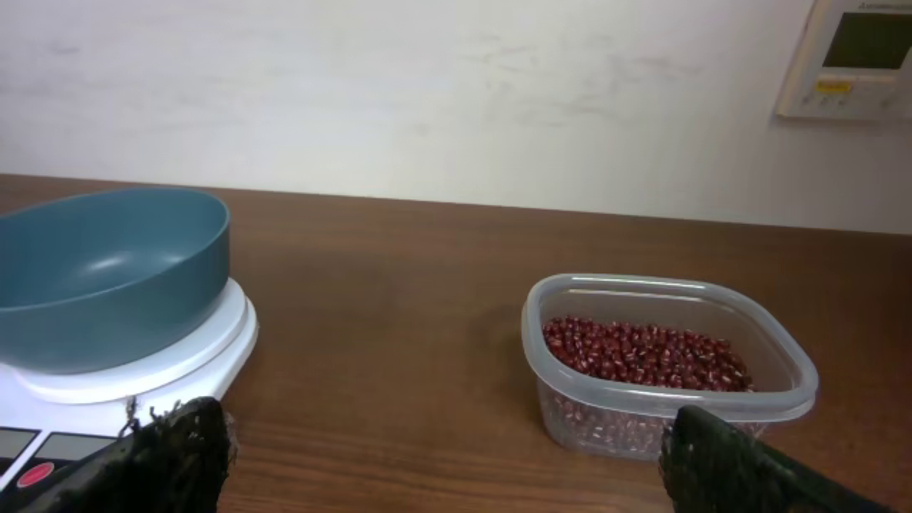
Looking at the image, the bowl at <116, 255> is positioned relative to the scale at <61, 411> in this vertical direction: up.
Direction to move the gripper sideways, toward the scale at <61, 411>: left.
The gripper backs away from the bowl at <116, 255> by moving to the right.
